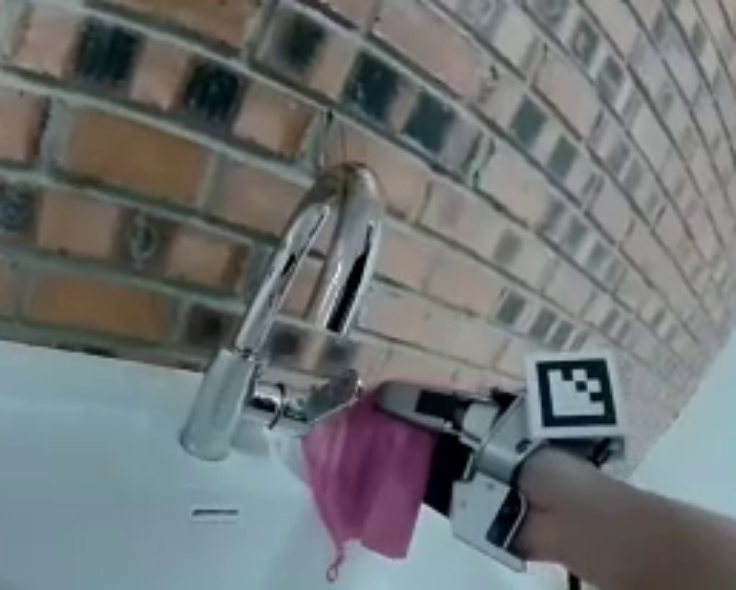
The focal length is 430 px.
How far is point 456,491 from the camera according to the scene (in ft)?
0.972

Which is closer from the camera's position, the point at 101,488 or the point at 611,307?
the point at 101,488

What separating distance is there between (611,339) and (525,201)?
1.280 feet

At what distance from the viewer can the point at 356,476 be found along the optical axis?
1.165 ft

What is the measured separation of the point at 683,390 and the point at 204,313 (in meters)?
1.247

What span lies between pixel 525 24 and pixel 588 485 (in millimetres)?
418

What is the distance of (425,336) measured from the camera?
1.712 feet

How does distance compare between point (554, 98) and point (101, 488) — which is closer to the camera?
point (101, 488)

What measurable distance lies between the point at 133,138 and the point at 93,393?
212 mm

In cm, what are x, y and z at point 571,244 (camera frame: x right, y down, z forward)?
(27.0, -7.3, 58.0)

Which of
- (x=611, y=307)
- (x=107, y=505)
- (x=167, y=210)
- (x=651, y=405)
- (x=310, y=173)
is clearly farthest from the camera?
(x=651, y=405)

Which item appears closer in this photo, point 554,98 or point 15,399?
point 15,399

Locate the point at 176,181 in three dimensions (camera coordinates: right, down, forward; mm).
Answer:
(-145, -93, 320)

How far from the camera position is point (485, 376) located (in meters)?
0.609

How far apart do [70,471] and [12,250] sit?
0.179m

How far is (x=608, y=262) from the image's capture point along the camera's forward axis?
639 millimetres

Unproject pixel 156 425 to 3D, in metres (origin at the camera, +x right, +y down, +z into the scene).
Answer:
(-0.183, 0.109, 0.332)

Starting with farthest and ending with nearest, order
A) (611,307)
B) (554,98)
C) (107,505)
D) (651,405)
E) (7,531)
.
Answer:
(651,405) > (611,307) > (554,98) > (107,505) > (7,531)

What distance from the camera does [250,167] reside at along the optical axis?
0.347 m

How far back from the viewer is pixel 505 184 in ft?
1.591

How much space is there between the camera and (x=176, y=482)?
1.000 ft

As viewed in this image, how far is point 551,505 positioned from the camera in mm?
259

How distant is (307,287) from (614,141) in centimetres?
43.9
